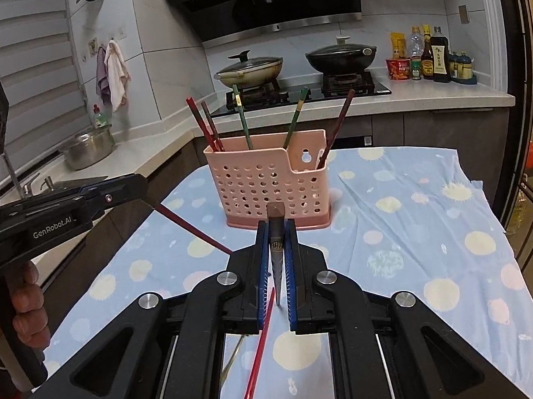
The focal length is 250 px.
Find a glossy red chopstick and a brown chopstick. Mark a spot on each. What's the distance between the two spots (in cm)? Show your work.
Glossy red chopstick: at (202, 123), depth ~ 34.1 cm
Brown chopstick: at (352, 93), depth ~ 35.1 cm
Offset in the image plane ~ 22.0 cm
Depth offset = 35.1 - 34.1 = 1.0 cm
Straight-line distance = sqrt(offset in the image plane**2 + depth offset**2) = sqrt(22.0**2 + 1.0**2) = 22.0 cm
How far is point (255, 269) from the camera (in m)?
0.09
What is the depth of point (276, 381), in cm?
18.7
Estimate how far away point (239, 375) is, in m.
0.20
